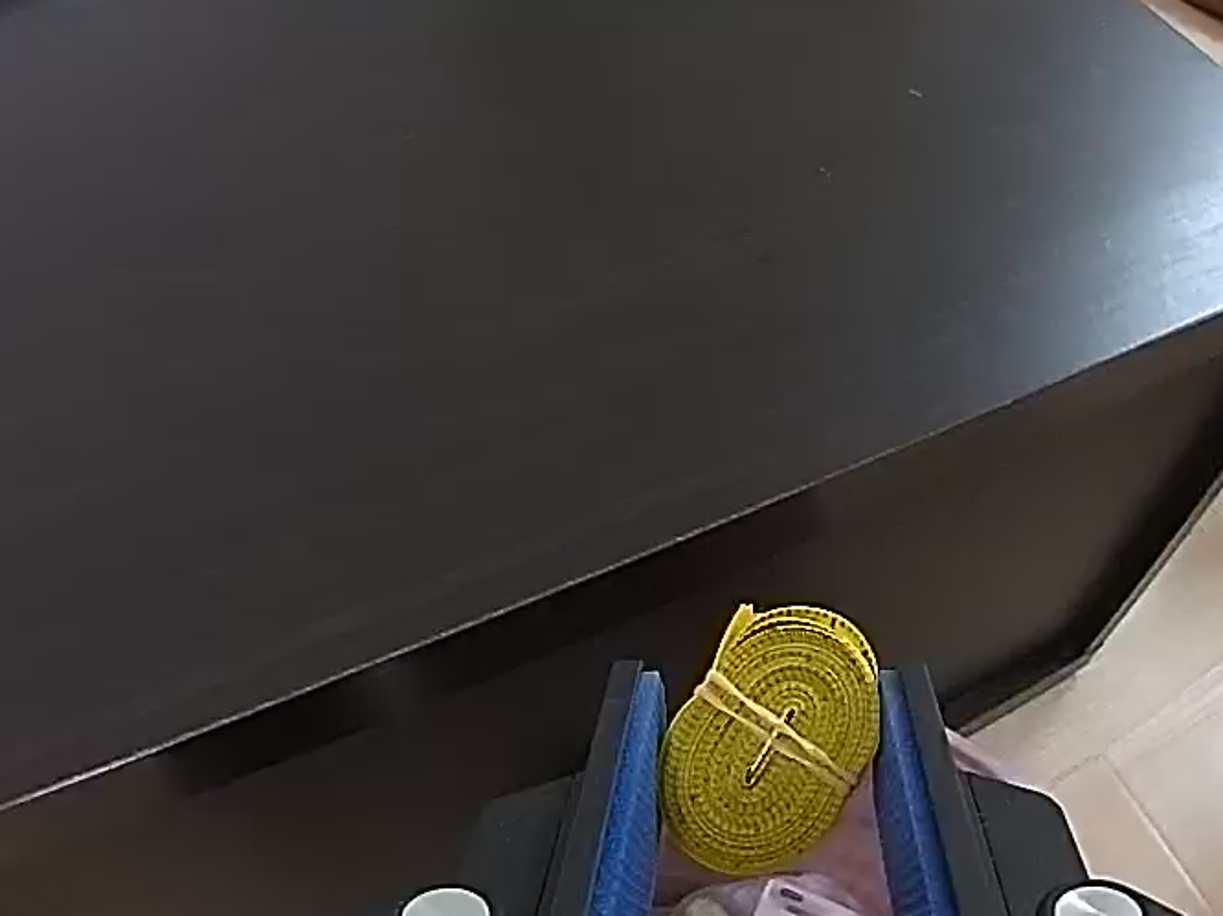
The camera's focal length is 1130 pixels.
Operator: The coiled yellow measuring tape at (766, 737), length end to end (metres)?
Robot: 0.031 meters
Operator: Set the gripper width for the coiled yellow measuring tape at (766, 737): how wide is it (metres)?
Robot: 0.020 meters
